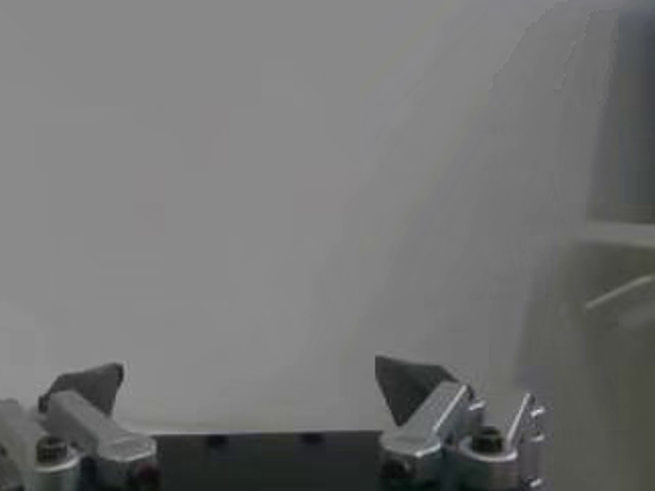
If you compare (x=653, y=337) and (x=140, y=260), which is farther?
(x=653, y=337)

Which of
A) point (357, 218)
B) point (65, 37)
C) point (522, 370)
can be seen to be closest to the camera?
point (65, 37)

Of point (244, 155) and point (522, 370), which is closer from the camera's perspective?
point (244, 155)

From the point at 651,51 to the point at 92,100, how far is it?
0.528m

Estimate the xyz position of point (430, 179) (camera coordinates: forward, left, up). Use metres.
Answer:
(0.619, -0.090, 0.060)

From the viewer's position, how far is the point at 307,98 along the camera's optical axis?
580mm

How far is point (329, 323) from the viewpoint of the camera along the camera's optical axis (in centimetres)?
59.9

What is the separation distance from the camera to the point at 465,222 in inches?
24.86

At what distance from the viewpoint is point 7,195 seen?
0.512 m

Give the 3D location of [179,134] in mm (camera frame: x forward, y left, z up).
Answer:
(550, 125, 93)

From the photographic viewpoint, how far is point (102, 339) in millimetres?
542

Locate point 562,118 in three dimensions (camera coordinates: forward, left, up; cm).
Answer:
(65.5, -21.6, 11.8)

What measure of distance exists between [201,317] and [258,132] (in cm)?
16.5

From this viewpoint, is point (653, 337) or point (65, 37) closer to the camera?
point (65, 37)

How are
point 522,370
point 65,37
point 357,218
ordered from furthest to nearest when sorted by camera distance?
point 522,370 > point 357,218 > point 65,37

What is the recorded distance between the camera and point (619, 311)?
0.602 metres

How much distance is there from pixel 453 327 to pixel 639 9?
0.353 m

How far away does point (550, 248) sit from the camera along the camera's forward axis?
0.659 metres

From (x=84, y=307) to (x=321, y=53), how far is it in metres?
0.296

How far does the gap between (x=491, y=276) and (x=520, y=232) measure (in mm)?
49

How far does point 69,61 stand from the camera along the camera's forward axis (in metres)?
0.520

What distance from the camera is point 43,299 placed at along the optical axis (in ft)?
1.726

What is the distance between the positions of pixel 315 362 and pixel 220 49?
282mm
